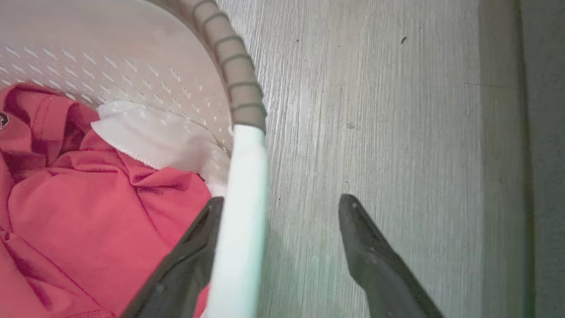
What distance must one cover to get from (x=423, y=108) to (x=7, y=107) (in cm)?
33.0

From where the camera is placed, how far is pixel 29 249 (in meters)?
0.165

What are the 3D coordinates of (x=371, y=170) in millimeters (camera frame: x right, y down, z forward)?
(80, 11, 252)

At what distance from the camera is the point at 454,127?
25.6cm

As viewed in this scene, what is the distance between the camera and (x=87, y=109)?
0.190 metres

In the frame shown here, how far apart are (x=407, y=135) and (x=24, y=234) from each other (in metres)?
0.298

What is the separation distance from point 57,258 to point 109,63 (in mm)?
125

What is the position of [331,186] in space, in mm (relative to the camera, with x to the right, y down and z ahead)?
(44, 24, 252)

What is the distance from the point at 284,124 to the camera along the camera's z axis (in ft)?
0.880

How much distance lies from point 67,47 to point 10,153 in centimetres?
9.7

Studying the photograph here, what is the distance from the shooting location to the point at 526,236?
230 millimetres

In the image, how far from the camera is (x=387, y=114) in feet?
0.864

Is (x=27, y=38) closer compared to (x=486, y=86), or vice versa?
(x=27, y=38)

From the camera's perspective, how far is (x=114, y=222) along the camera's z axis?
0.176 m

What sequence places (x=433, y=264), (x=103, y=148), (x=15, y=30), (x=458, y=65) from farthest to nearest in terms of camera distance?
(x=458, y=65) → (x=433, y=264) → (x=103, y=148) → (x=15, y=30)

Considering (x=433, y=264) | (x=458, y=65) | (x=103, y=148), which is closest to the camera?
(x=103, y=148)

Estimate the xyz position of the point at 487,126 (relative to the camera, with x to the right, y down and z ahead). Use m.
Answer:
(0.187, -0.029, 0.253)

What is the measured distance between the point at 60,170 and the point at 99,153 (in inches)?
1.11

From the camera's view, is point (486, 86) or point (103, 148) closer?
point (103, 148)

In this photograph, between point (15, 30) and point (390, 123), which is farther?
point (390, 123)

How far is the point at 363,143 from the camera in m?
0.259

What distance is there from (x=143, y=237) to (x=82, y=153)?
0.078 m

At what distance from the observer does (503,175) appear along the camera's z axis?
9.55 inches
